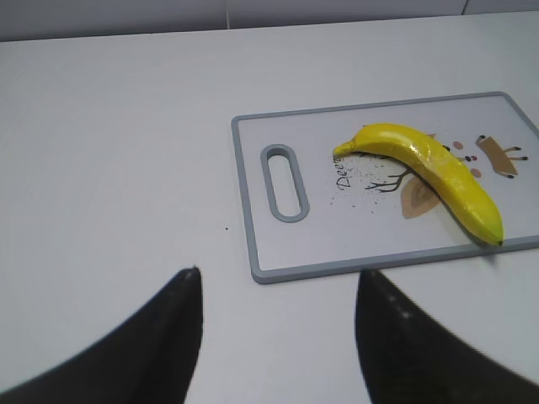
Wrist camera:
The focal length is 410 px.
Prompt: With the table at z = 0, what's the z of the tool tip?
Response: 22.7 cm

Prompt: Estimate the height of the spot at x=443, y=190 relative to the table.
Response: 2.2 cm

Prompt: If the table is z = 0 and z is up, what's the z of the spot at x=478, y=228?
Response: 2.7 cm

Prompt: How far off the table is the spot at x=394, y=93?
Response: 0.0 cm

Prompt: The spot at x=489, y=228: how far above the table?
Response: 3.1 cm

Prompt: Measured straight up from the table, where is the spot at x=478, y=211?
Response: 3.5 cm

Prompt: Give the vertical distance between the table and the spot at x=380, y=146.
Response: 2.5 cm

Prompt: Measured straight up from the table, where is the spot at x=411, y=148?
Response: 3.3 cm

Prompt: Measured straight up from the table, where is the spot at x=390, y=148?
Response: 2.5 cm

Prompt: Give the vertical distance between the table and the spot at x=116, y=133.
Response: 0.0 cm

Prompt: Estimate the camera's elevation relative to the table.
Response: 34.0 cm

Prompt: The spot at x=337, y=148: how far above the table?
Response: 1.7 cm

